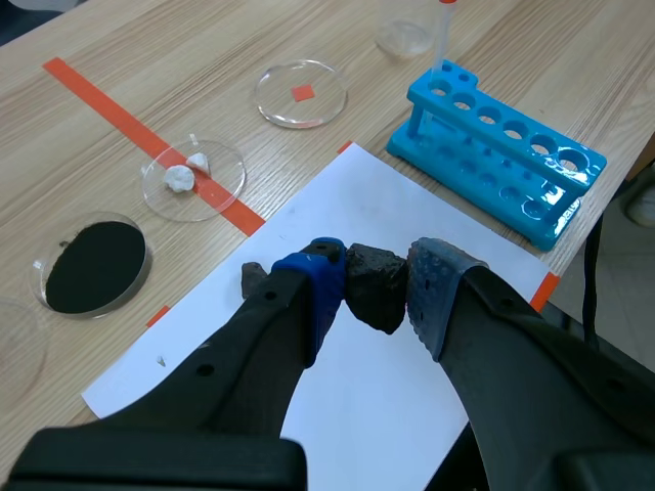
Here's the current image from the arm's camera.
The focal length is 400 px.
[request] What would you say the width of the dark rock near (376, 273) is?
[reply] 2.1 cm
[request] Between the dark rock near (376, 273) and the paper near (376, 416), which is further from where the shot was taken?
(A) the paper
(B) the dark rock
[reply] A
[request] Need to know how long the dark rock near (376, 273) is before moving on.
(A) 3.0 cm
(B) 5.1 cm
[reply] A
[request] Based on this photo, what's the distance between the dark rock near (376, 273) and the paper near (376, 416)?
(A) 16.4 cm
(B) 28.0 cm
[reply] A
